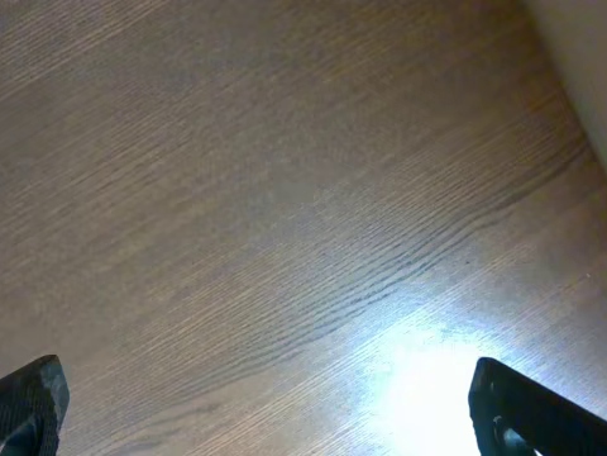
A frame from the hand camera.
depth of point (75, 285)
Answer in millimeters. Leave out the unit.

286

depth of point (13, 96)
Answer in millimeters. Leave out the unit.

271

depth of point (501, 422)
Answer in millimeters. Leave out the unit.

86

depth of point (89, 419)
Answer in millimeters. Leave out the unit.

292

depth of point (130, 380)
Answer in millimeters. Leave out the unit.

297

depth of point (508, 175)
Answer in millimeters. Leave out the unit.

347

